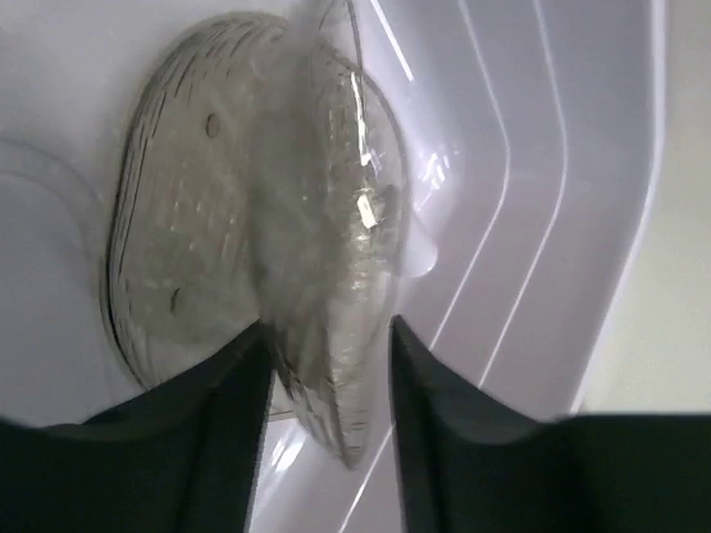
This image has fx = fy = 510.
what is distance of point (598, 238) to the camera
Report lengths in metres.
0.26 m

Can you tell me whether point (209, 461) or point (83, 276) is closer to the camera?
point (209, 461)

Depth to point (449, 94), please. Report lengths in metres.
0.26 m

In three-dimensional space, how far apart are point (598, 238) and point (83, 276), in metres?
0.23 m

